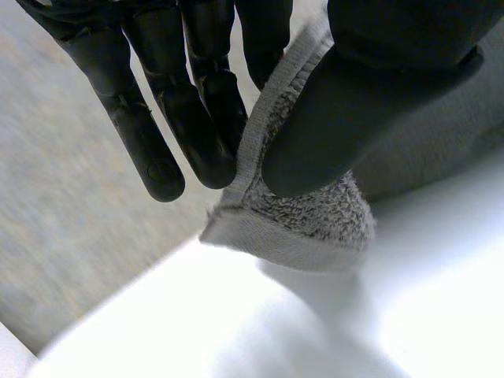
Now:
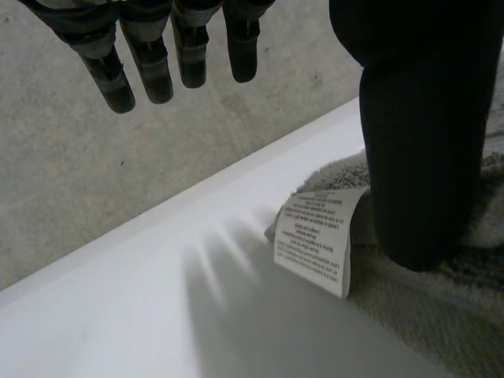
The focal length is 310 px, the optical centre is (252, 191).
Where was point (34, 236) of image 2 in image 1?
[100, 266]
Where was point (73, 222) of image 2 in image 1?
[136, 248]
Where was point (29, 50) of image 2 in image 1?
[86, 88]
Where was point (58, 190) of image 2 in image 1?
[120, 219]
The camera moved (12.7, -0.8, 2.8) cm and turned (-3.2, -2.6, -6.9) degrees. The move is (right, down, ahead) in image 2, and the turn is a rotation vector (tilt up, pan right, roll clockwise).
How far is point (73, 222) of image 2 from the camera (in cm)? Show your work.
In image 1: (136, 248)
Lens distortion: small
With the camera's turn undone = (136, 248) rotated by (3.2, 2.6, 6.9) degrees = (148, 216)
Shift in x = 148 - 73 = 75 px
Pixels from centre = 148 - 252 = -104 px
Depth = (focal length · move right - pixels from centre · move ahead) / shift = (310 · 12.7 - (-104) · 2.8) / 75 = (3937 - (-291.2)) / 75 = 4228.2 / 75 = 56.4 cm
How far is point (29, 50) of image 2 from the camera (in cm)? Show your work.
In image 1: (86, 88)
Lens distortion: small
With the camera's turn undone = (86, 88) rotated by (3.2, 2.6, 6.9) degrees = (115, 52)
Shift in x = 115 - 29 = 86 px
Pixels from centre = 115 - 252 = -137 px
Depth = (focal length · move right - pixels from centre · move ahead) / shift = (310 · 12.7 - (-137) · 2.8) / 86 = (3937 - (-383.6)) / 86 = 4320.6 / 86 = 50.2 cm
